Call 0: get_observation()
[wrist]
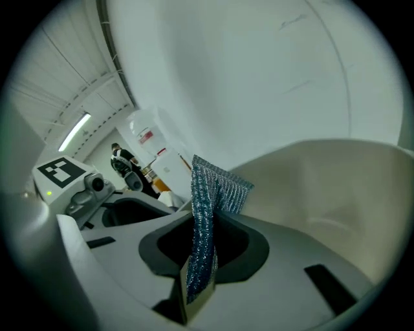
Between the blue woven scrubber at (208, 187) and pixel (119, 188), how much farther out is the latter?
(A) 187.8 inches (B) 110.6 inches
B
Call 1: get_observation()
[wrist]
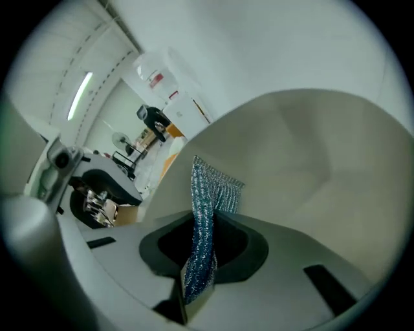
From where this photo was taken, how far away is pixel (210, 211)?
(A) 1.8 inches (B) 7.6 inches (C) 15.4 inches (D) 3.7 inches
D
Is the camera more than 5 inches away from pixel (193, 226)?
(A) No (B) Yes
A
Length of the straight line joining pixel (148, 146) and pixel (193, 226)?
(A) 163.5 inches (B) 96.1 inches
A
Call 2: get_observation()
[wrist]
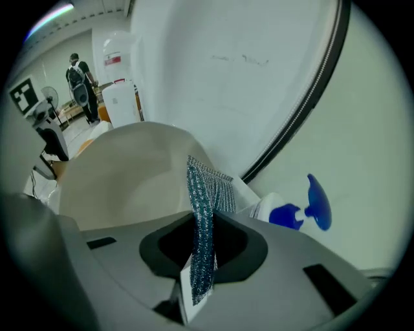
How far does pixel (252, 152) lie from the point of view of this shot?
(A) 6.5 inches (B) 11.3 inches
A
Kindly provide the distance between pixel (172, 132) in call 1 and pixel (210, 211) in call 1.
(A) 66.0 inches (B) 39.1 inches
A
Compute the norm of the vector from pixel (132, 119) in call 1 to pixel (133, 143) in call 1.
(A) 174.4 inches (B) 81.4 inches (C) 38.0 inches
C
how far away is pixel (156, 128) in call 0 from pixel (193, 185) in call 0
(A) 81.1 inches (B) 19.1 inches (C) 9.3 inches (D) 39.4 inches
D
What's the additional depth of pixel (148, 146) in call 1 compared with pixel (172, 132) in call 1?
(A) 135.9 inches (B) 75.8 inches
B
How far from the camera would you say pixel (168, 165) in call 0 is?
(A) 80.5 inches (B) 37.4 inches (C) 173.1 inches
B
